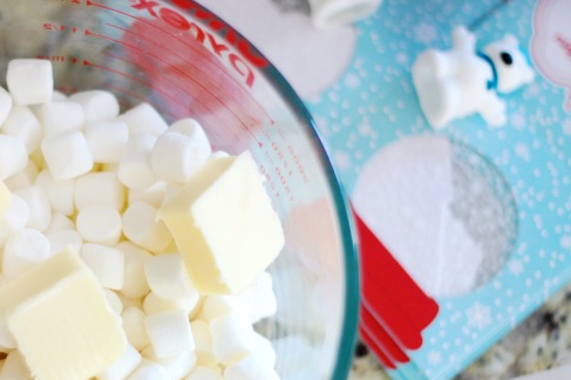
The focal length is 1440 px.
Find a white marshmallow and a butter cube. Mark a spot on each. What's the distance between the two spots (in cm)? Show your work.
White marshmallow: at (178, 156), depth ≈ 38.8 cm
Butter cube: at (61, 323), depth ≈ 37.3 cm
Difference in the image plane ≈ 5.4 cm
Depth difference = 38.8 - 37.3 = 1.5 cm
Distance = √(difference in the image plane² + depth difference²) = √(5.4² + 1.5²) = 5.6 cm
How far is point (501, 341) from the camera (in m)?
0.48
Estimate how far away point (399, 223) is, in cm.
47.4
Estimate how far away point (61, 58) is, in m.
0.44
